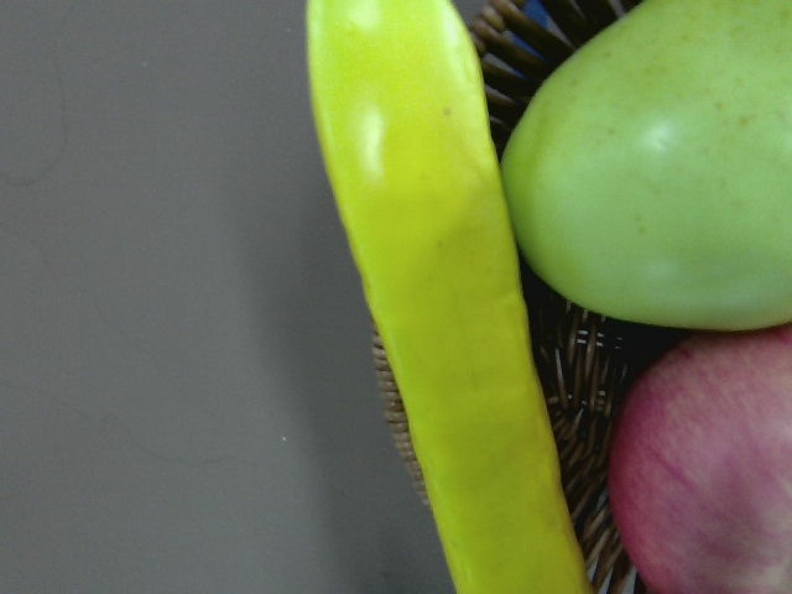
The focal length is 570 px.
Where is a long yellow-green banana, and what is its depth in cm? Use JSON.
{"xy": [397, 87], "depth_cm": 10.5}
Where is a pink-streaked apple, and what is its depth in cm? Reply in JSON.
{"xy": [699, 482], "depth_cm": 12.0}
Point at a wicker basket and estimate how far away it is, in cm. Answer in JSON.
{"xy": [589, 355], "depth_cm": 18.4}
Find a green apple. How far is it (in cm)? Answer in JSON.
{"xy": [647, 157], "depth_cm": 9.9}
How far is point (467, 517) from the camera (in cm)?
13.6
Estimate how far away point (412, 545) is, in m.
0.24
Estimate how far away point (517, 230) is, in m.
0.12
